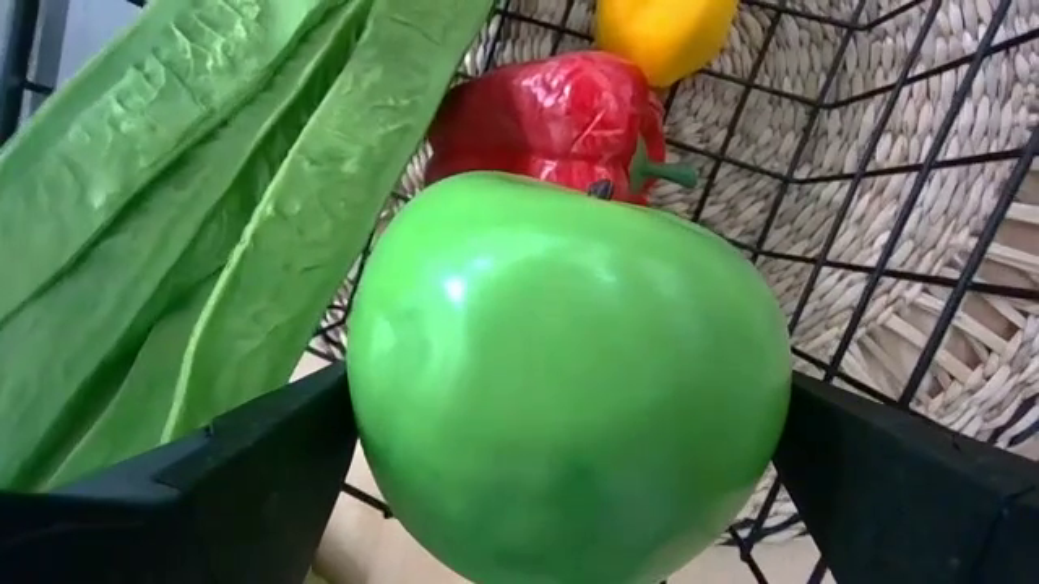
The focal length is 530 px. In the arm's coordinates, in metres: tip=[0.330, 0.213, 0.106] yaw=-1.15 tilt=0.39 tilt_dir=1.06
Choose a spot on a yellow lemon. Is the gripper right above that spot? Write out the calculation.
Yellow lemon: at (659, 30)
Spot straight below the gripper: (571, 387)
Error right in the image ≈ 0.018 m
Error up in the image ≈ 0.102 m
Image right, in the arm's axes = (cos(yaw), sin(yaw)) = (cos(-1.15), sin(-1.15)) = (0.408, -0.913)
Image up, in the arm's axes = (-sin(yaw), cos(yaw)) = (0.913, 0.408)
Move = error right × image right + error up × image up = 0.018 × (0.408, -0.913) + 0.102 × (0.913, 0.408) = (0.100, 0.025) m
New position = tip + move = (0.330, 0.213) + (0.100, 0.025) = (0.430, 0.238) m
Length of the move = √(0.100² + 0.025²) = 0.103 m
Lined up (within 0.02 m)? 0.103 ≥ 0.02, so no
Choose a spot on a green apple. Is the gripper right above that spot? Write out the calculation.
Green apple: at (567, 373)
Spot straight below the gripper: (571, 387)
Error right in the image ≈ 0.005 m
Error up in the image ≈ 0.010 m
Image right, in the arm's axes = (cos(yaw), sin(yaw)) = (cos(-1.15), sin(-1.15)) = (0.408, -0.913)
Image up, in the arm's axes = (-sin(yaw), cos(yaw)) = (0.913, 0.408)
Move = error right × image right + error up × image up = 0.005 × (0.408, -0.913) + 0.010 × (0.913, 0.408) = (0.011, 0.000) m
New position = tip + move = (0.330, 0.213) + (0.011, 0.000) = (0.341, 0.213) m
Length of the move = √(0.011² + 0.000²) = 0.011 m
Lined up (within 0.02 m)? 0.011 < 0.02, so yes
